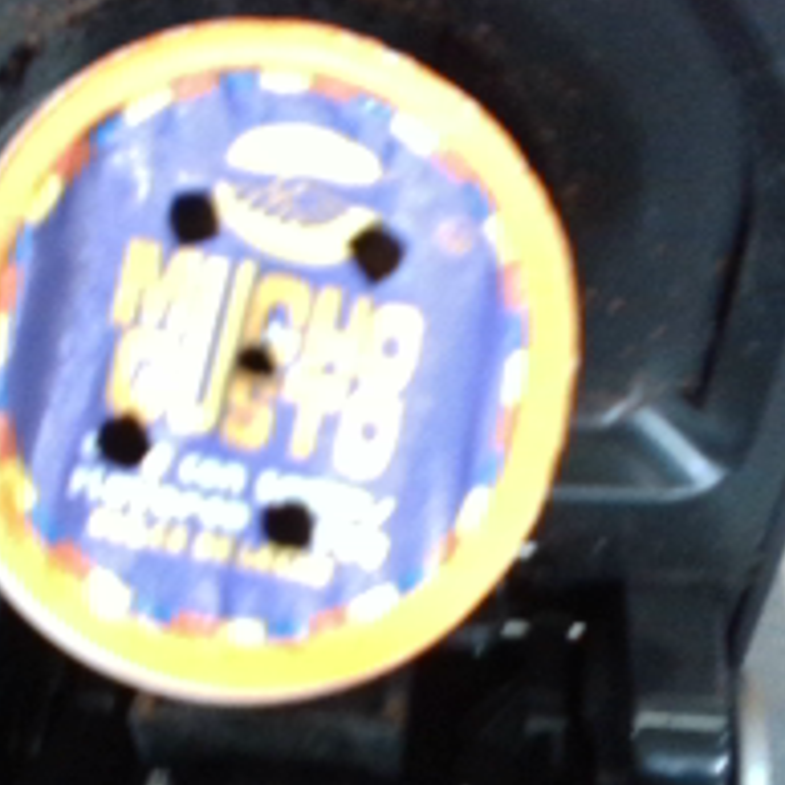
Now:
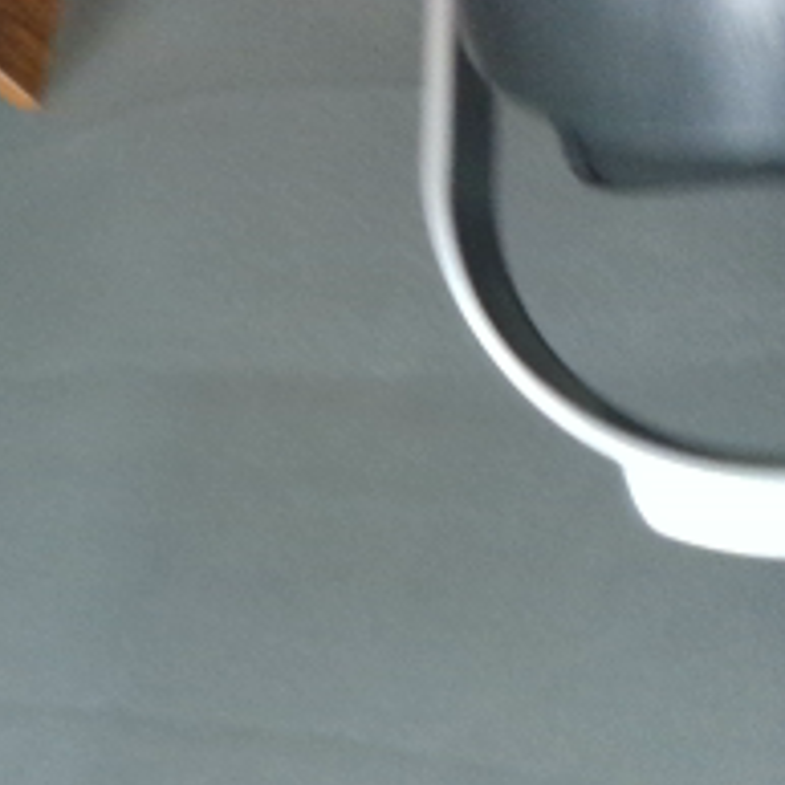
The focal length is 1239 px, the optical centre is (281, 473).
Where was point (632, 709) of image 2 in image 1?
out of view
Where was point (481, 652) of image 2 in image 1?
out of view
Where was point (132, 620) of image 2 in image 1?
out of view
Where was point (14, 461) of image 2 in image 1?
out of view
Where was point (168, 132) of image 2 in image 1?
out of view
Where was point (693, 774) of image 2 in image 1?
out of view
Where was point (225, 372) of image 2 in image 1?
out of view
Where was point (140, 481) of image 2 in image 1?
out of view
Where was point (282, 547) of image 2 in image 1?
out of view
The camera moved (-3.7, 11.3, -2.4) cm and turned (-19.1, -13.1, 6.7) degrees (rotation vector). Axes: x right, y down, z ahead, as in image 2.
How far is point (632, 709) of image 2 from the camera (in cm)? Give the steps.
Same point in image 1: out of view, so can't triangulate
Estimated depth ≈ 40.4 cm
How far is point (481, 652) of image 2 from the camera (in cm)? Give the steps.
Same point in image 1: out of view, so can't triangulate
Estimated depth ≈ 43.2 cm
